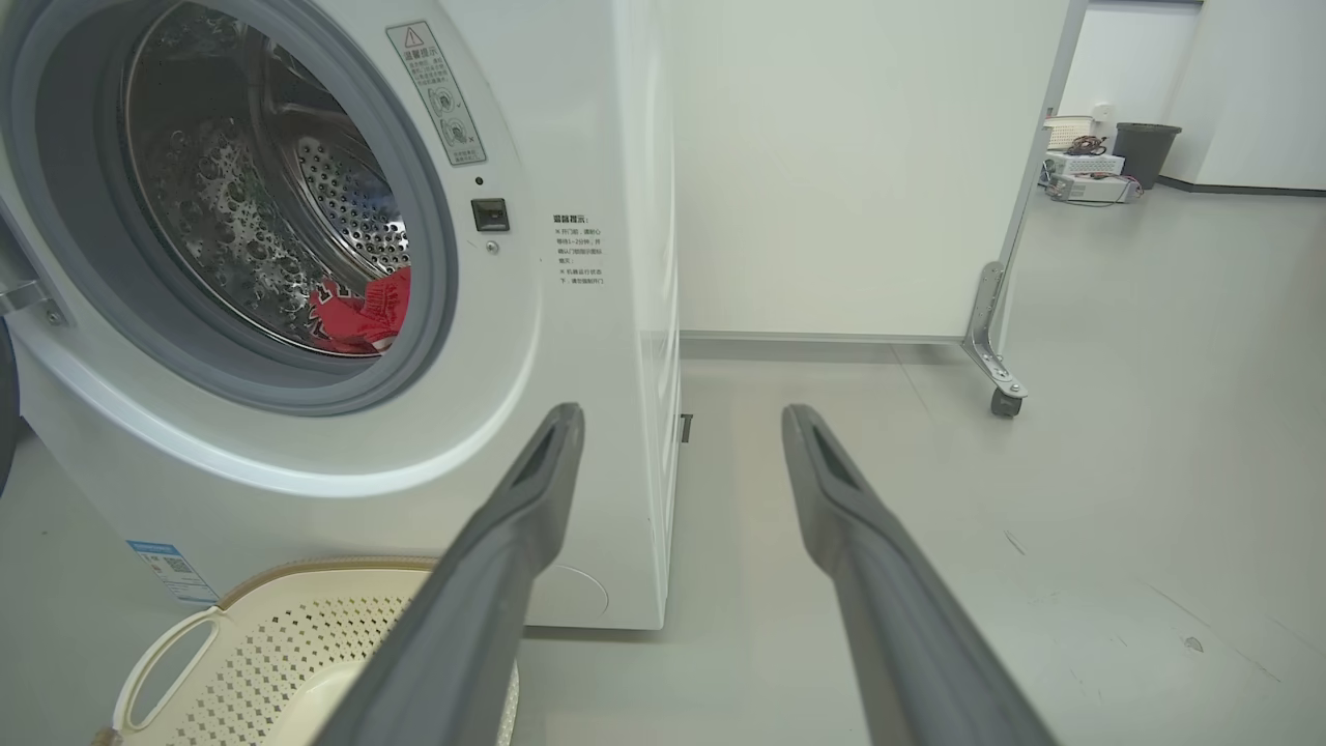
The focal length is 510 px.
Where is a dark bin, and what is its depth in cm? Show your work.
Pixel: (1145, 154)
Edges: (1116, 138), (1163, 160)
Apparent size = √((1163 − 1116)² + (160 − 138)²) = 52 px
Real size ≈ 22.2 cm
Depth = focal length × real size ÷ apparent size = 510 × 22.2 ÷ 52 = 217.7 cm
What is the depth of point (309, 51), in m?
0.27
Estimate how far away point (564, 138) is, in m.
0.28
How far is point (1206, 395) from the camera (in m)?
0.90
